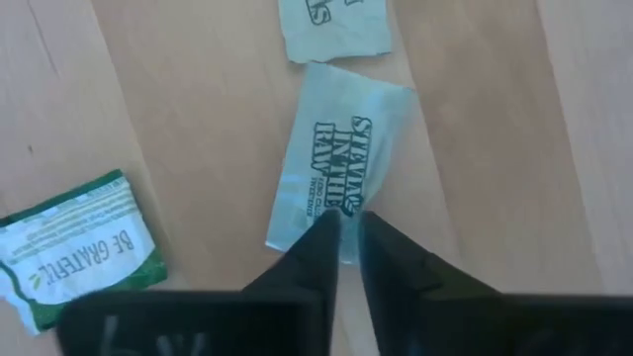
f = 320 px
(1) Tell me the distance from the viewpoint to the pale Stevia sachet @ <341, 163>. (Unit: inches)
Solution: Approximately 3.8 in
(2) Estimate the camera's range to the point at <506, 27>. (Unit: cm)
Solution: Approximately 9.6 cm
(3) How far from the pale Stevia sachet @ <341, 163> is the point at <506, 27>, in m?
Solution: Approximately 0.065 m
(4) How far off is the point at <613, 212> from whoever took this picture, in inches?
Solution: Approximately 4.1 in
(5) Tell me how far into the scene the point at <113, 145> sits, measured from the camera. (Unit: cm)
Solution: Approximately 9.3 cm
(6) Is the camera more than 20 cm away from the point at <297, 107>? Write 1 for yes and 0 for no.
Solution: 0
